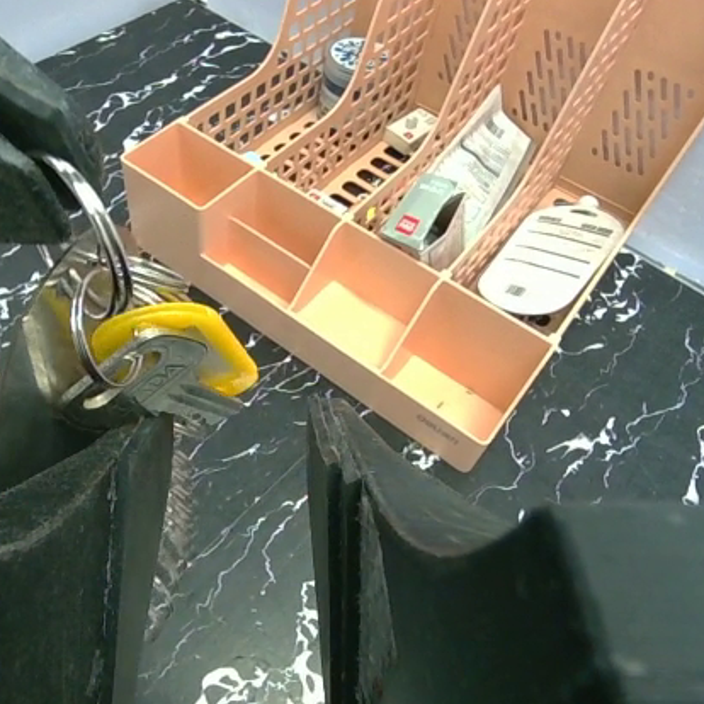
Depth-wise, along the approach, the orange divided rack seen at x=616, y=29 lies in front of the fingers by 35.9cm.
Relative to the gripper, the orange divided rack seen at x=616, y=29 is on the right.
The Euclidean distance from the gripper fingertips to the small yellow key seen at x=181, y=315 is 4.1cm.
